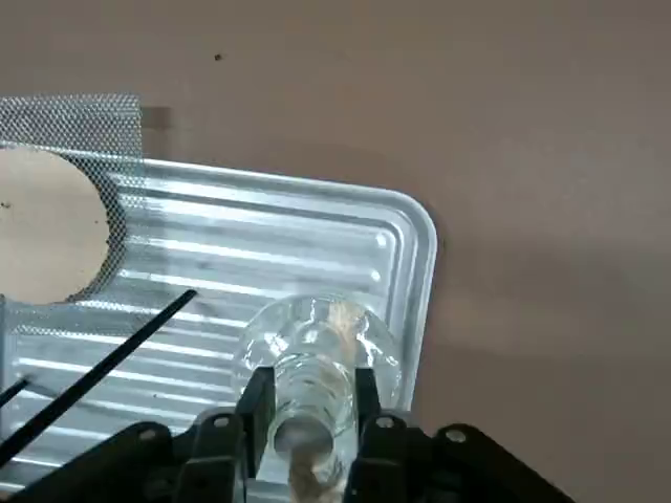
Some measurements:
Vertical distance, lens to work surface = 8.7 inches
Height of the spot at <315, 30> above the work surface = 0.0 inches
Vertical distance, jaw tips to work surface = 2.9 inches
